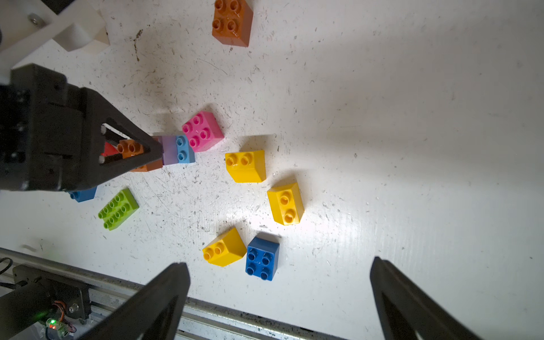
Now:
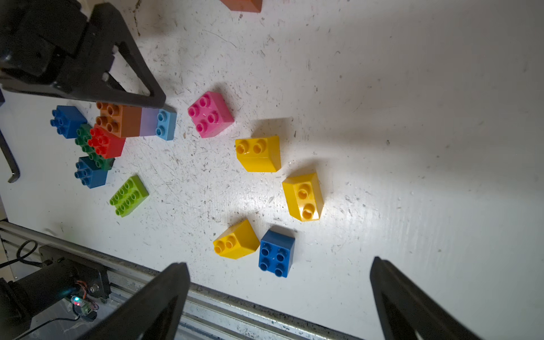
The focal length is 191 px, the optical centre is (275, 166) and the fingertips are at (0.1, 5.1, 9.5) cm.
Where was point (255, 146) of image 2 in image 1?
[243, 158]
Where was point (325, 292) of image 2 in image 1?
[307, 294]
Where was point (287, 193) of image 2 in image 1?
[271, 201]
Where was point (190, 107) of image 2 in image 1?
[184, 124]
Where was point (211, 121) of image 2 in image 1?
[203, 137]
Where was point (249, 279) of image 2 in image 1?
[236, 287]
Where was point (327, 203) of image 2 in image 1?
[307, 209]
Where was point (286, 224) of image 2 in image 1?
[271, 231]
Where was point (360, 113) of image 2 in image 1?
[332, 130]
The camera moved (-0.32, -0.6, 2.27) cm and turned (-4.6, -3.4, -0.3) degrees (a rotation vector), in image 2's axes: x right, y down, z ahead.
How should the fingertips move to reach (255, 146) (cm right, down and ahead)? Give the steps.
Same point in image 1: (243, 158)
Lens distortion: small
Corrected for the turn = (243, 158) rotated by (4.6, 3.4, 0.3) degrees = (254, 143)
Shift in y = 143 − 146 = -3 px, too small to triangulate
Estimated depth ≈ 16.1 cm
Right of the camera = (x − centre x) × depth ÷ focal length = (255 − 275) × 16.1 ÷ 191 = -1.7 cm
Down from the camera = (y − centre y) × depth ÷ focal length = (146 − 166) × 16.1 ÷ 191 = -1.7 cm
Offset = (right, down, depth) − fingertips = (-1.7, -1.7, 16.1) − (0.1, 5.1, 9.5) = (-1.8, -6.8, 6.6) cm
Between the fingers? no
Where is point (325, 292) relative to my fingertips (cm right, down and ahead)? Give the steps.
Same point in image 1: (307, 294)
Lens distortion: small
Corrected for the turn = (307, 294) rotated by (4.6, 3.4, 0.3) degrees = (316, 274)
Shift in y = 274 − 292 = -18 px
Pixels from centre = 274 − 166 = 108 px
Depth = (focal length × move down − pixels from centre × move ahead) ÷ shift = (191 × (-0.6) − 108 × 2.27) ÷ (-18) = (-114.6 − 245.16) ÷ (-18) = -359.76 ÷ (-18) = 20.0 cm
Right of the camera ≈ 5.2 cm
Down from the camera ≈ 12.3 cm
Offset = (right, down, depth) − fingertips = (5.2, 12.3, 20.0) − (0.1, 5.1, 9.5) = (5.1, 7.2, 10.5) cm
Between the fingers? no
